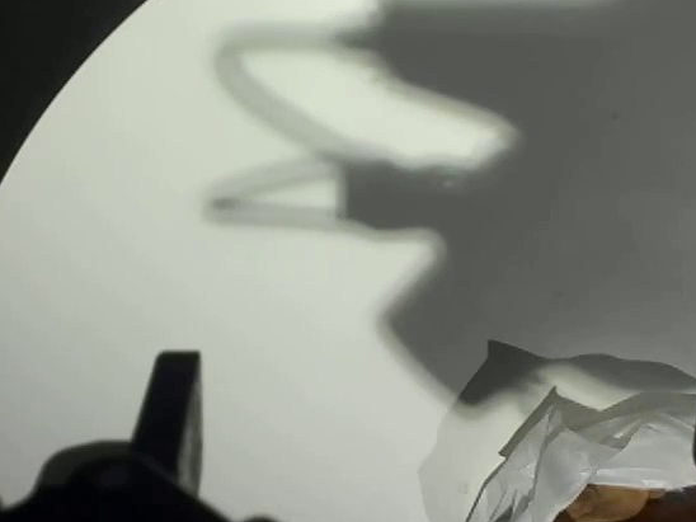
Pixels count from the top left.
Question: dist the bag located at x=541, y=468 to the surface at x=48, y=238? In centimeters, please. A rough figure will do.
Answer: 37 centimeters

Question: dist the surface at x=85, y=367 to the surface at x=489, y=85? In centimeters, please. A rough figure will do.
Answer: 36 centimeters

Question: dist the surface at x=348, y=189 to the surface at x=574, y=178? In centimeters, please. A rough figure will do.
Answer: 14 centimeters

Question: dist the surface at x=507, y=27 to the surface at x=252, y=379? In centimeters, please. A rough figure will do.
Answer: 30 centimeters

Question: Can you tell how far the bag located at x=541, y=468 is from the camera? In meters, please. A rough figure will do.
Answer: 0.60 meters

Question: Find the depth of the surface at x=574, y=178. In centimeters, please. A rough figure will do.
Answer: 59 centimeters

